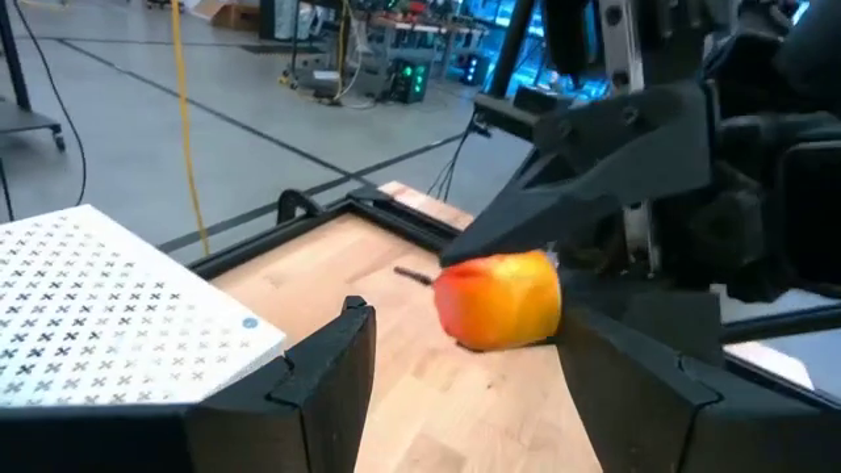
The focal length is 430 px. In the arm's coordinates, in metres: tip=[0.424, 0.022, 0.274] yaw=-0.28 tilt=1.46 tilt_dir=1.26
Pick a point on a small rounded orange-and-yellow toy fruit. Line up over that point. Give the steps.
Small rounded orange-and-yellow toy fruit: pixel (497, 291)
Spot straight below the gripper: (463, 315)
Gap right in the image ≈ 0.003 m
Gap up in the image ≈ -0.007 m, after correcting for the viewing angle (in raw pixels, the point is above the landing spot)
Image right, in the arm's axes = (cos(yaw), sin(yaw)) = (cos(-0.28), sin(-0.28)) = (0.961, -0.276)
Image up, in the arm's axes = (-sin(yaw), cos(yaw)) = (0.276, 0.961)
Move = gap right × image right + gap up × image up = 0.003 × (0.961, -0.276) + (-0.007) × (0.276, 0.961) = (0.001, -0.008) m
Target = tip + move = (0.424, 0.022) + (0.001, -0.008) = (0.425, 0.014) m
Distance to move = √(0.001² + (-0.008)²) = 0.008 m
Lined up to begin with (within 0.02 m)? 0.008 < 0.02, so yes
